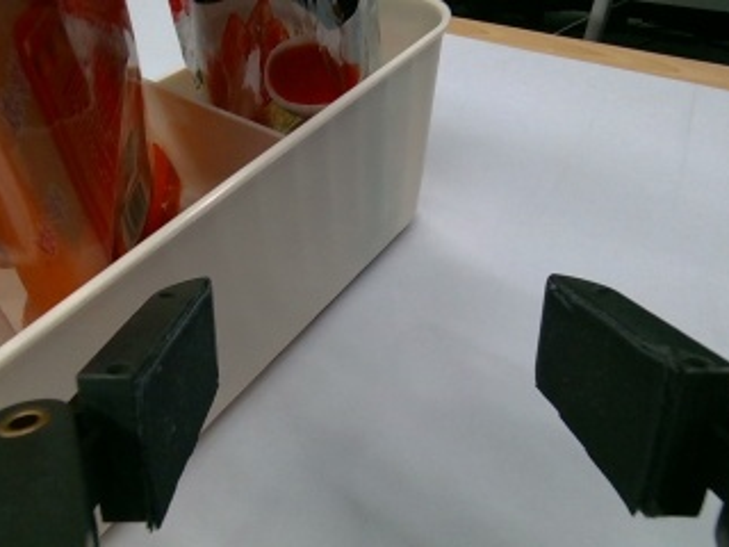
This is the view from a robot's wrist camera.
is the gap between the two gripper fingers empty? yes, the gripper isn't holding anything between its fingers.
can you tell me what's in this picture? two black gripper fingers are open over a white surface, next to an off-white divided bin holding shiny red and orange packages.
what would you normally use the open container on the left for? it's normally used for storing and organizing things.
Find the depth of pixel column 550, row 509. about 15cm
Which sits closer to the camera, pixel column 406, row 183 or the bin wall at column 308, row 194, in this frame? the bin wall at column 308, row 194
